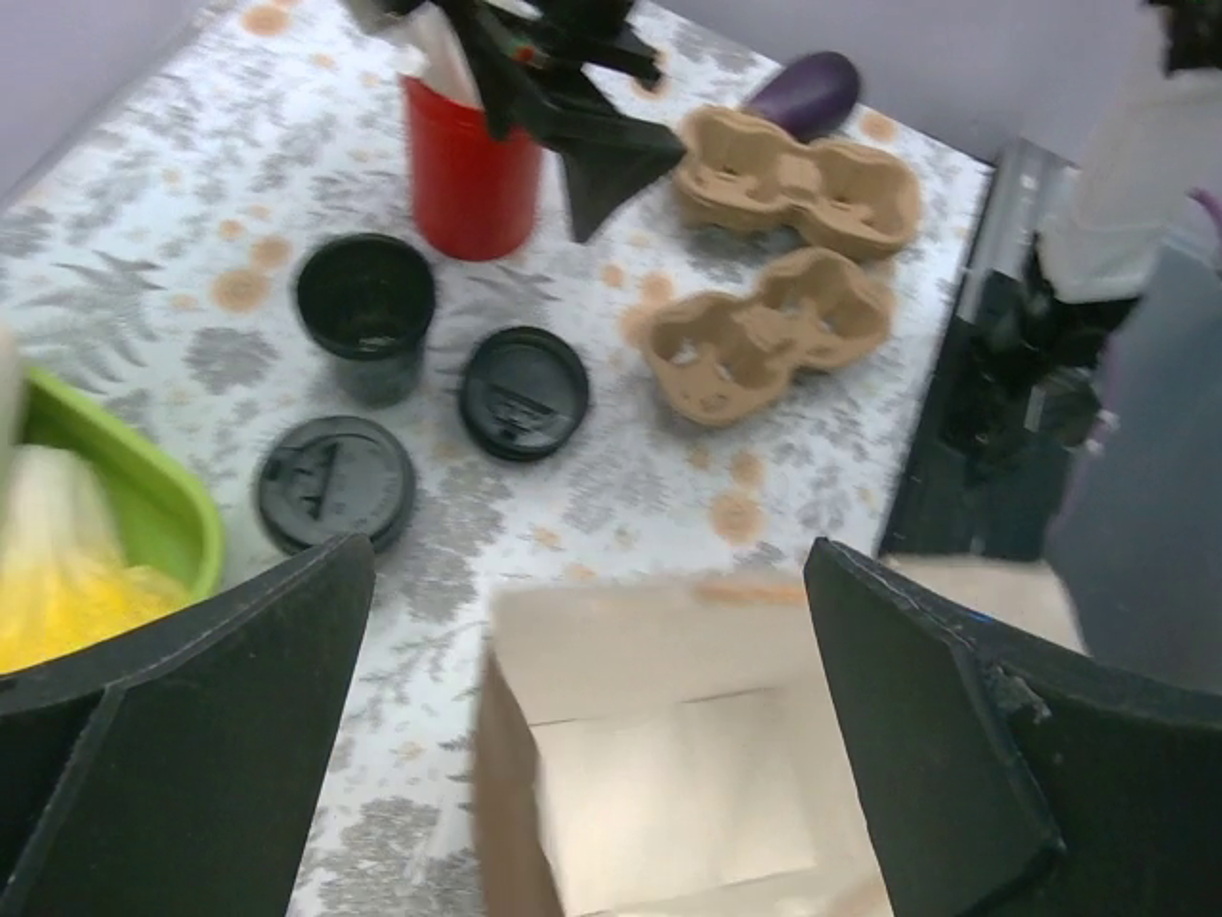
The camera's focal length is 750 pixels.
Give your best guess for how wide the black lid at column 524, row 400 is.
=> 9 cm
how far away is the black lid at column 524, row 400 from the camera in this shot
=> 53 cm
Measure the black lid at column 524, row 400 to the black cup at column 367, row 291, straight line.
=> 13 cm
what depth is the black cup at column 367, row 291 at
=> 52 cm
